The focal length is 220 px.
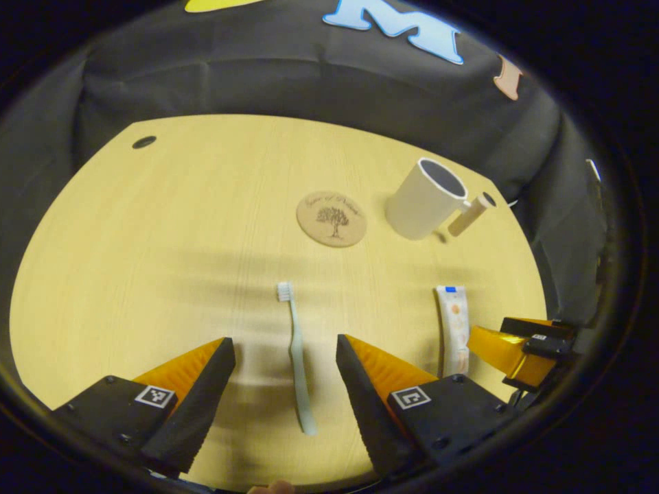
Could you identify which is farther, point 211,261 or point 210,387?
point 211,261

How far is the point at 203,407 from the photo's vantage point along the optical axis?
6.2cm

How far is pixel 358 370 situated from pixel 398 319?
14.5 centimetres

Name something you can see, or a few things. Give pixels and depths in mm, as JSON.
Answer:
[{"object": "square black-and-white marker", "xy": [155, 396], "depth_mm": 46}]

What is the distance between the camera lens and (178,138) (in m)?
0.301

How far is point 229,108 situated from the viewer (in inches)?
16.25

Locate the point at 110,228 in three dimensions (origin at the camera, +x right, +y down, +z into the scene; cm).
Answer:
(-27.6, -3.1, 17.4)

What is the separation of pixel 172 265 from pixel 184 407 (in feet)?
0.589

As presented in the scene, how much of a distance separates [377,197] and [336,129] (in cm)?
24.9

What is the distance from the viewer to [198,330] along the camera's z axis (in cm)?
16.0

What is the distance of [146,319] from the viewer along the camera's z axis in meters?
0.145

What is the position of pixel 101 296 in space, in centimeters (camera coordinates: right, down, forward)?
(-24.0, 6.1, 13.2)

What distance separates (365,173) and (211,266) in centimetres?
29.9

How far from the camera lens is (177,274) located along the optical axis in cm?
18.2

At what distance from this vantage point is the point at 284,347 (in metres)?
0.179

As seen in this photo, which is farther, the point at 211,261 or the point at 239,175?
the point at 239,175

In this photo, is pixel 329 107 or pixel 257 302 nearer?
pixel 257 302

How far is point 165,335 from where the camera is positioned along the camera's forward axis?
0.476ft
